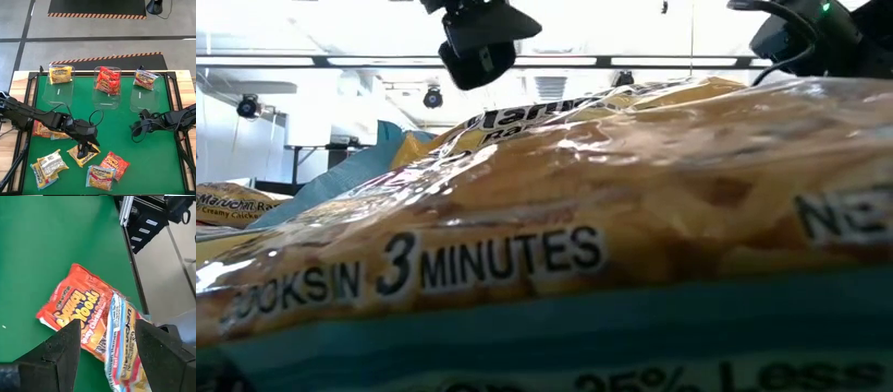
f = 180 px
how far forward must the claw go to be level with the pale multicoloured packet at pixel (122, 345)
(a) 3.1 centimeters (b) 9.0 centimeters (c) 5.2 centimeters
(b)
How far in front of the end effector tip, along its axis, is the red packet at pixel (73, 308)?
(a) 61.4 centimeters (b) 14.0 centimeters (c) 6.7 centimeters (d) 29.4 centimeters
(b)
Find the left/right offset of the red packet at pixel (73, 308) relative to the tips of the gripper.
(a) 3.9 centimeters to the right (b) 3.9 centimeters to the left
(b)
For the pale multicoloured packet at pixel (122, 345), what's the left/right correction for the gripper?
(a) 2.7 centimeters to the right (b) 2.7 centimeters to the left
(a)
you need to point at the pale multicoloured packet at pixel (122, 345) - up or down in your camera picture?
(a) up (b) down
(b)
